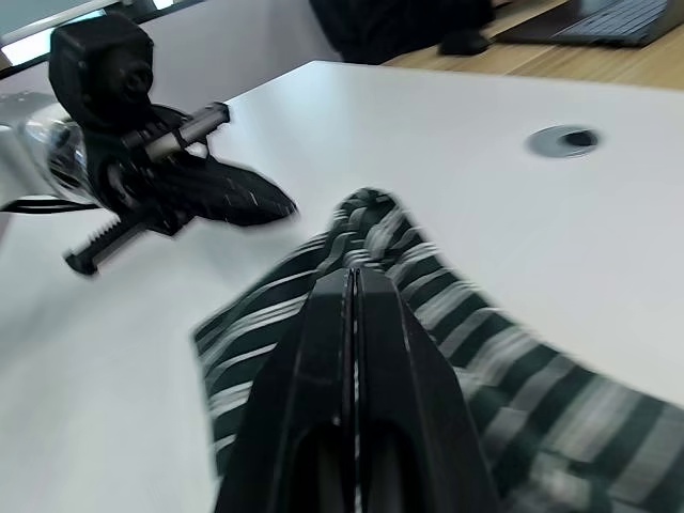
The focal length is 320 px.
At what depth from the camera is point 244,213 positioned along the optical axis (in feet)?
0.66

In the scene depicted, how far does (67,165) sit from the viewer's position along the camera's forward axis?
24.7 centimetres

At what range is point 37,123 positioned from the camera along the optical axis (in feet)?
0.80

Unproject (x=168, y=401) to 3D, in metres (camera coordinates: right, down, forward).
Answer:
(-0.121, 0.088, 0.221)

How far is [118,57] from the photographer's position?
193mm

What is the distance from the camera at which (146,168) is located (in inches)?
8.55

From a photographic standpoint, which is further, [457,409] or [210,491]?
[210,491]

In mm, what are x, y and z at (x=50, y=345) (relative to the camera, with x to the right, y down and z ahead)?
(-284, 71, 311)

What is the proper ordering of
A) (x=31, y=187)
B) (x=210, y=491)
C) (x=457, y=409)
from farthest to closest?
(x=31, y=187) > (x=210, y=491) > (x=457, y=409)

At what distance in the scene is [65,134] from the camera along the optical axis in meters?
0.24

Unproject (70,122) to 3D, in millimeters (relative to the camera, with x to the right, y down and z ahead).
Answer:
(-208, -113, 243)

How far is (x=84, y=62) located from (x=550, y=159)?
13.24 inches

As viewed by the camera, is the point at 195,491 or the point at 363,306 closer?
the point at 363,306

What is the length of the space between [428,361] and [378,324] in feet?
0.04

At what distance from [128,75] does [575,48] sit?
540mm

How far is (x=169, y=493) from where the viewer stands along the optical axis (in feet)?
0.59

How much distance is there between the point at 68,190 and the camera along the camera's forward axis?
262 mm

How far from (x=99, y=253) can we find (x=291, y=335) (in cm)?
21.1

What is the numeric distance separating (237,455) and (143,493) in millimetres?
188

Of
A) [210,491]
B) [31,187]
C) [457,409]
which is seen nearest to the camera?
[457,409]

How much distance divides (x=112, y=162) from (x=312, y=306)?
229mm

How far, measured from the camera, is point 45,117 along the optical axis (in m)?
0.25

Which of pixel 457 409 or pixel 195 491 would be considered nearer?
pixel 457 409
